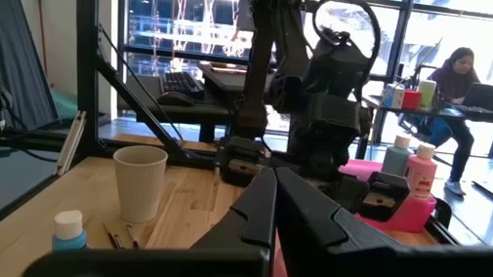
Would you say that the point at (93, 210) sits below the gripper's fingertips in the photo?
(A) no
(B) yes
B
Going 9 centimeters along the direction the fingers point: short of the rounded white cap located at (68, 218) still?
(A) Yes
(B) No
A
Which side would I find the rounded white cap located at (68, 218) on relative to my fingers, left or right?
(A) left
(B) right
A
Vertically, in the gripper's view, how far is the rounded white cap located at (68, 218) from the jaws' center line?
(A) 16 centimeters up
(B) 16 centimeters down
B
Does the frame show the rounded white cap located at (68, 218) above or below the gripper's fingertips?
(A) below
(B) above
A
